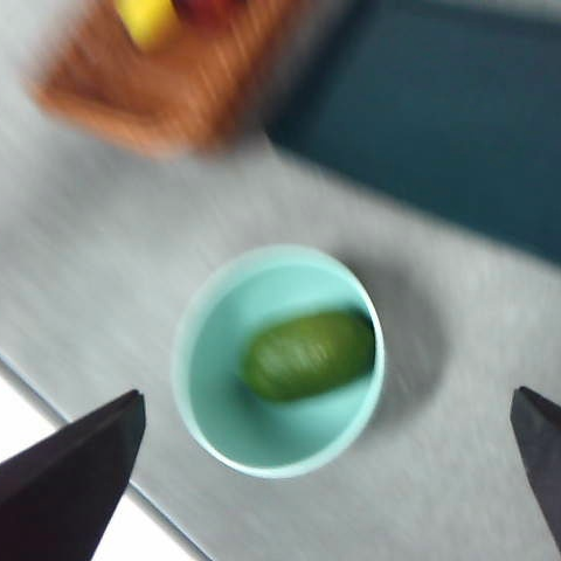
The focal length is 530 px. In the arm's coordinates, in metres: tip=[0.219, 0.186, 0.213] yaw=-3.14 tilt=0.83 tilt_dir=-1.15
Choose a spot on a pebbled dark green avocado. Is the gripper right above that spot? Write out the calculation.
Pebbled dark green avocado: at (302, 357)
Going straight down, the gripper lands at: (466, 450)
Error right in the picture ≈ -0.071 m
Error up in the picture ≈ 0.044 m
Picture right, in the arm's axes = (cos(yaw), sin(yaw)) = (cos(-3.14), sin(-3.14)) = (-1.000, -0.002)
Picture up, in the arm's axes = (-sin(yaw), cos(yaw)) = (0.002, -1.000)
Move = error right × picture right + error up × picture up = -0.071 × (-1.000, -0.002) + 0.044 × (0.002, -1.000) = (0.071, -0.044) m
Goal = tip + move = (0.219, 0.186) + (0.071, -0.044) = (0.290, 0.142) m
Distance to move = √(0.071² + (-0.044)²) = 0.084 m
Lined up (within 0.02 m)? 0.084 ≥ 0.02, so no
